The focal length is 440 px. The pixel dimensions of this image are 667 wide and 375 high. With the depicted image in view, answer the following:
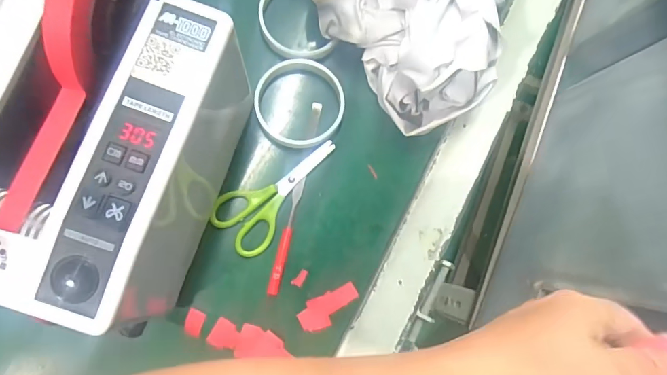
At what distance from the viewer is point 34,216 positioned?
259 mm

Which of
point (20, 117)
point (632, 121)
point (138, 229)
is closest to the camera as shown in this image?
point (138, 229)

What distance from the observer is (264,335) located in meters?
0.38

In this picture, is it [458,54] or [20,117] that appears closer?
[20,117]

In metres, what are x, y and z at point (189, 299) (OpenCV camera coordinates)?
(-0.127, 0.098, 0.383)

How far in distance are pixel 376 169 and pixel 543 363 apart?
0.907ft

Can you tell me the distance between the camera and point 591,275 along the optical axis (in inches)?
11.92

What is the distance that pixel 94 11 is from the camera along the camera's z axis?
254 mm

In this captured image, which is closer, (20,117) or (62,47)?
(62,47)

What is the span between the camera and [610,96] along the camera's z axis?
1.181 ft

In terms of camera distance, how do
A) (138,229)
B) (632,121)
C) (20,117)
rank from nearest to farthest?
1. (138,229)
2. (20,117)
3. (632,121)

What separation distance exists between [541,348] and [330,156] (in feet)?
0.91

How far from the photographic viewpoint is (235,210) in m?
0.40

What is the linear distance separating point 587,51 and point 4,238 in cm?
50.3

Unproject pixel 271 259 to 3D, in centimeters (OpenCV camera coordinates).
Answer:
(-5.6, 6.5, 39.2)

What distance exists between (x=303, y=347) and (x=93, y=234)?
21.5 cm

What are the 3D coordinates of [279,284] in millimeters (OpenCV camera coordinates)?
(-48, 87, 389)

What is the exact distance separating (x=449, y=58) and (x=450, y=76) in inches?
0.58

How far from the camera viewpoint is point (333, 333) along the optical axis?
392mm

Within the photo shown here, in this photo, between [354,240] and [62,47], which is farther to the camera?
[354,240]

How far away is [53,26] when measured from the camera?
246mm

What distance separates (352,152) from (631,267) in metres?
0.24

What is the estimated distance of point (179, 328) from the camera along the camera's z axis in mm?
390
